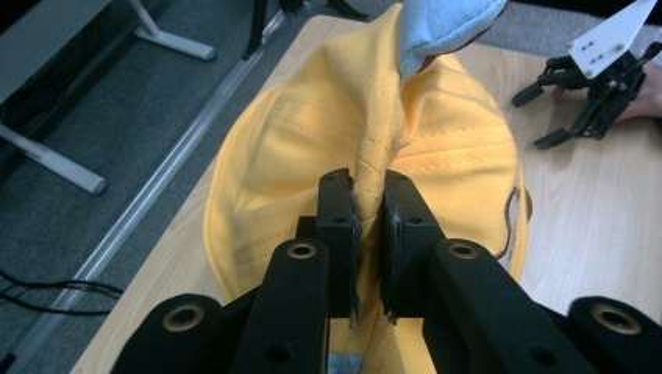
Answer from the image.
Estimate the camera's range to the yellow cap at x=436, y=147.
0.140 metres
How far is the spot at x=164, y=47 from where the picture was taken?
1.576 metres
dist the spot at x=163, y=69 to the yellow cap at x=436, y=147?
1.670 metres
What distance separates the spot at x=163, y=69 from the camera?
1.513 metres
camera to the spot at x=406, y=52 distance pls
0.097 metres
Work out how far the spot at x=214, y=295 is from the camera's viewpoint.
0.437 metres
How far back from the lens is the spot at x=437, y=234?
0.080 metres
